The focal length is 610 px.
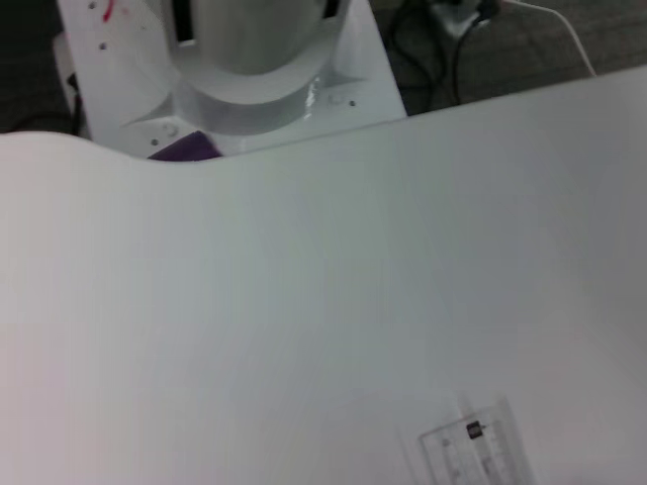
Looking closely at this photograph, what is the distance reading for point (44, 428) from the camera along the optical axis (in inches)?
7.80

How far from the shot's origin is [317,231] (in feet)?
0.753

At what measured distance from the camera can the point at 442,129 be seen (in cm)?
24.9

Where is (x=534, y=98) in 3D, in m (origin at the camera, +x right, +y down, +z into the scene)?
(0.086, -0.061, 0.260)

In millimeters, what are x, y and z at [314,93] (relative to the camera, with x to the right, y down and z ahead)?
(-20, -193, 786)

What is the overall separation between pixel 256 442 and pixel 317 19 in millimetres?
518

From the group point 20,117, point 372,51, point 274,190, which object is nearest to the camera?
point 274,190

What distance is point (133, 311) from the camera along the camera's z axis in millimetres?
211

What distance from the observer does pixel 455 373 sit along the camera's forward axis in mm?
226

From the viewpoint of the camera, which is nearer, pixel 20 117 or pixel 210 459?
pixel 210 459

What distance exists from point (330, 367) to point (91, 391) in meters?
0.080

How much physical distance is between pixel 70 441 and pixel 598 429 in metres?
0.186

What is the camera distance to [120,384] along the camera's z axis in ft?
0.674

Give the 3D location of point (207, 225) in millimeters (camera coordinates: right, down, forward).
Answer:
(-45, -7, 223)

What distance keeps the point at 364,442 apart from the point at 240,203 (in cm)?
9.6

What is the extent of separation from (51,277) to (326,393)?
0.102 meters

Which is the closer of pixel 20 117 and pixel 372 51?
pixel 372 51

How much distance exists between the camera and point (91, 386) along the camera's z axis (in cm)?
20.3

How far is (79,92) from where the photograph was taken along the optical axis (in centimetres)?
75.9

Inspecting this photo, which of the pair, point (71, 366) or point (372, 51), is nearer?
point (71, 366)

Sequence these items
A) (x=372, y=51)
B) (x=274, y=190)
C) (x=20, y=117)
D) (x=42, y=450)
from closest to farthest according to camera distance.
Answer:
(x=42, y=450), (x=274, y=190), (x=372, y=51), (x=20, y=117)

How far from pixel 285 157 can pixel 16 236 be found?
98 mm

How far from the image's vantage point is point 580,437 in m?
0.228
